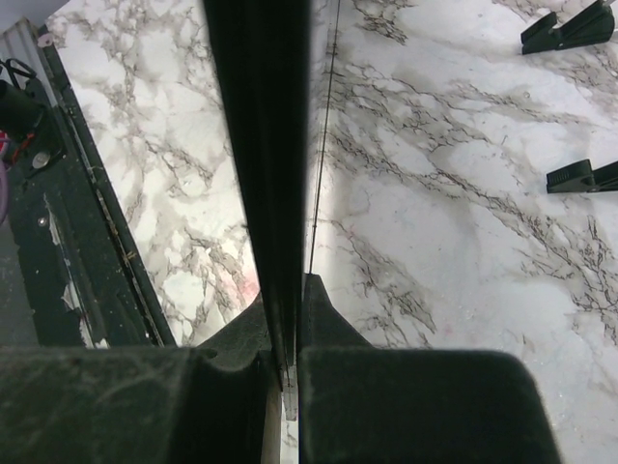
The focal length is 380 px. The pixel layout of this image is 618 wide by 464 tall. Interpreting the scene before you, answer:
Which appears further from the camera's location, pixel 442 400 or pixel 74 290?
pixel 74 290

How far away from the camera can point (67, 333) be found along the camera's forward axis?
412mm

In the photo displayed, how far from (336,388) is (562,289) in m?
0.320

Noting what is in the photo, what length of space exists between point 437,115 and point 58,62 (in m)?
0.620

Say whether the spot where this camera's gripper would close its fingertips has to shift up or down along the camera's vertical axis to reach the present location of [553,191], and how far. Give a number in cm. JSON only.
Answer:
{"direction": "up", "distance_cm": 5.5}

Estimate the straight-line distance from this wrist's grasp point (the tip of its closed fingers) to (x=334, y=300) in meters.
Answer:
0.195

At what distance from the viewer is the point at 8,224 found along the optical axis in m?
0.506

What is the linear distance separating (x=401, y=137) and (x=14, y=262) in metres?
0.496

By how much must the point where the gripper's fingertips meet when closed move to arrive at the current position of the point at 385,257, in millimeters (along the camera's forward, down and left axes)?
(189, 1, -72)

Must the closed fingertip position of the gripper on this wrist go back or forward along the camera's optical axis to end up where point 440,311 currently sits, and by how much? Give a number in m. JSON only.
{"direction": "forward", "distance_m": 0.159}

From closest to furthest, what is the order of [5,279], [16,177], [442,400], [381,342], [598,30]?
[442,400]
[381,342]
[598,30]
[5,279]
[16,177]

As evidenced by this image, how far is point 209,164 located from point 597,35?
402 millimetres

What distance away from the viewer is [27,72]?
2.043ft

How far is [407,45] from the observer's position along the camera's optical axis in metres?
0.413

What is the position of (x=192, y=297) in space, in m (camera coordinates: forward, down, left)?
(0.383, 0.064, 0.120)

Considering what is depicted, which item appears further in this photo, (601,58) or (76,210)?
(76,210)

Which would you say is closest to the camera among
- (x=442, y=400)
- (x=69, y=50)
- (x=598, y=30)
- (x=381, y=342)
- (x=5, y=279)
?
(x=442, y=400)

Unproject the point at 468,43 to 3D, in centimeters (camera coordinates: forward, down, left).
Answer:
(39.0, -19.7, -16.3)

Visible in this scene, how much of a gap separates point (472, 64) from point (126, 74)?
46.9cm

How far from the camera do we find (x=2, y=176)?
542 millimetres

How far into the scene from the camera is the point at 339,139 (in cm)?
39.6

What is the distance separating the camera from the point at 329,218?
0.368 meters

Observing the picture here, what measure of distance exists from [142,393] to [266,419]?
0.038 metres

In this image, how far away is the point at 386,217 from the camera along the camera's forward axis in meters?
0.351

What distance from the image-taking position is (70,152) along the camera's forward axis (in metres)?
0.524

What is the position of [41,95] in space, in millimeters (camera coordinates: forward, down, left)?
(593, -219, 428)

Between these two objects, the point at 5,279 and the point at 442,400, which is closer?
the point at 442,400
